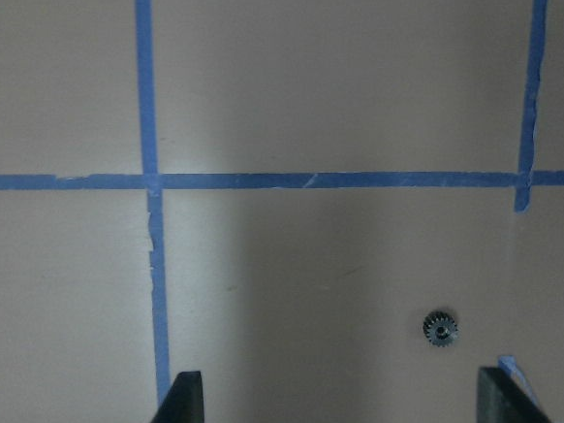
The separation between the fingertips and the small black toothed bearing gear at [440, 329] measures 17.3 cm.
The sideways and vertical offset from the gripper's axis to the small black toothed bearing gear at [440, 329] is 8.2 cm right and 3.7 cm down.
